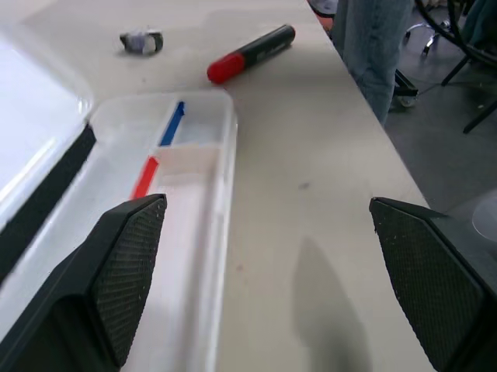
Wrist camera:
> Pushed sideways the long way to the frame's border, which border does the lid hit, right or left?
right
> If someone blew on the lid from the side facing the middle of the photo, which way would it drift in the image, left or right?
left
